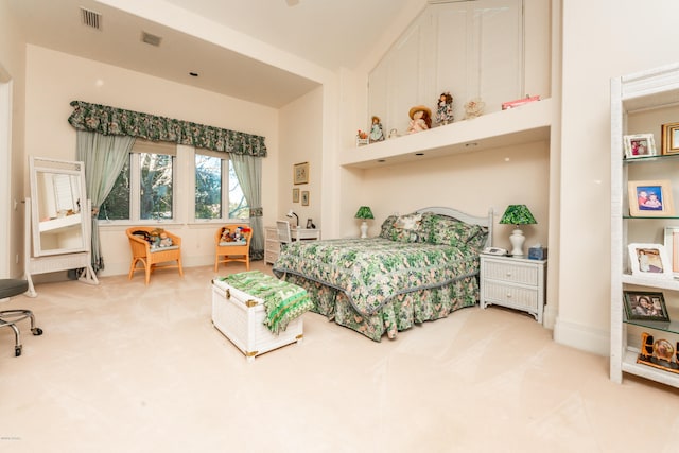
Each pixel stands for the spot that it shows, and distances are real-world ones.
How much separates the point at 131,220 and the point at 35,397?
3.65m

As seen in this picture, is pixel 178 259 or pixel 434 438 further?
pixel 178 259

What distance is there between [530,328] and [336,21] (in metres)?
4.44

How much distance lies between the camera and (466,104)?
11.4 ft

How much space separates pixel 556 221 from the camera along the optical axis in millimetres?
2557

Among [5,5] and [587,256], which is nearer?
[587,256]

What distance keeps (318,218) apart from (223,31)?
294 centimetres

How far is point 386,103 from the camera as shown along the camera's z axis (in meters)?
4.66

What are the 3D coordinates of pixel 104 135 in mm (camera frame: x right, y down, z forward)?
(-3428, -1331, 4332)

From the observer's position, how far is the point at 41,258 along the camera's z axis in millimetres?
3570

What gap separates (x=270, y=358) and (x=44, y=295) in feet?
10.7

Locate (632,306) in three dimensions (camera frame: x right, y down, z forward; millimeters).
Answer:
(1878, 510, 1901)

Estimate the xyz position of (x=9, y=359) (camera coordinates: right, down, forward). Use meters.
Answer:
(-2.23, 0.89, 2.00)

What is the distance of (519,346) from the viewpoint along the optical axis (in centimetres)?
232

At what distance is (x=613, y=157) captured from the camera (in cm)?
181

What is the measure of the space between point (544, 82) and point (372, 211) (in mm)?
2860

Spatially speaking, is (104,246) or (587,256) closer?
(587,256)

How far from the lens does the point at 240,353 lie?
216 centimetres

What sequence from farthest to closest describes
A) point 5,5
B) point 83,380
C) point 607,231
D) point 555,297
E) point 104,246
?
point 104,246 → point 5,5 → point 555,297 → point 607,231 → point 83,380

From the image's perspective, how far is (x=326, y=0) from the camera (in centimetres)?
383

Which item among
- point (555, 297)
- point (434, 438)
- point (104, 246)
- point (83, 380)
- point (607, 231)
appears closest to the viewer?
point (434, 438)

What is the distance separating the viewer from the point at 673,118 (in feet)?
6.47

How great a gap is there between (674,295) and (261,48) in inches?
197
